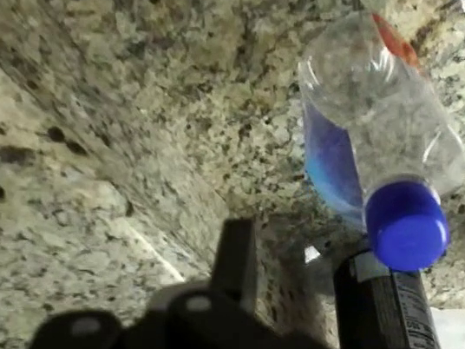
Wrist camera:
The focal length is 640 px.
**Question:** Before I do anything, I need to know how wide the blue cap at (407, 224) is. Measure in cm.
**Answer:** around 3 centimeters

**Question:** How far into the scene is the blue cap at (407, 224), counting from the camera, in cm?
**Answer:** around 23 centimeters

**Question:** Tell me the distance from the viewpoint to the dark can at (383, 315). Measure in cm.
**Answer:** around 40 centimeters

